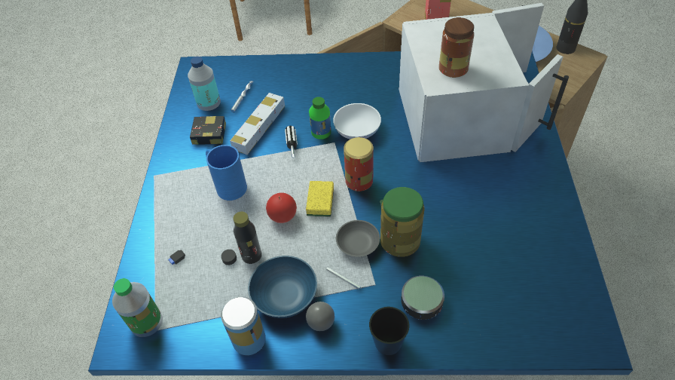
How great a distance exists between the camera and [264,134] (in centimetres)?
149.1

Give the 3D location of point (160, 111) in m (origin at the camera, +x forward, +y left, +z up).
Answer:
(2.796, 0.862, 0.381)

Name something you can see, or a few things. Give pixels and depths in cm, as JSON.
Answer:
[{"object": "cap", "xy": [228, 257], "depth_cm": 123.8}, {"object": "bottle", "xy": [319, 119], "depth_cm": 141.7}, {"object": "can", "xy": [358, 163], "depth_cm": 127.4}, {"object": "jar", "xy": [401, 222], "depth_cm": 114.2}]

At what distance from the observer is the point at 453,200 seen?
133.0cm

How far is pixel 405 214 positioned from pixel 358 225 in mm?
172

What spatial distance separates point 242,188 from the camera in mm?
1346

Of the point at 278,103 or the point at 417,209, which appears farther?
the point at 278,103

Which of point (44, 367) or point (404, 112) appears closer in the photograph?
point (404, 112)

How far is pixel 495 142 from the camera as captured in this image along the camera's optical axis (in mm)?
1383

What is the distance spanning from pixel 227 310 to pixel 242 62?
0.873m

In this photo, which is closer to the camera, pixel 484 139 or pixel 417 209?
pixel 417 209

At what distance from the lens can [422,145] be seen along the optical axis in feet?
4.470

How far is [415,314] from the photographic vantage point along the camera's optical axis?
44.59 inches

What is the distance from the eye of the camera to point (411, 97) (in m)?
1.401

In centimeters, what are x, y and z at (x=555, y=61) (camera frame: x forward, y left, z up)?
(129.6, -49.4, 29.1)

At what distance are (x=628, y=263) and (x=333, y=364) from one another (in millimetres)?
1533

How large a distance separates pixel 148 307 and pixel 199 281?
0.144 m

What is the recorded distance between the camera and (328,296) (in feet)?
3.895
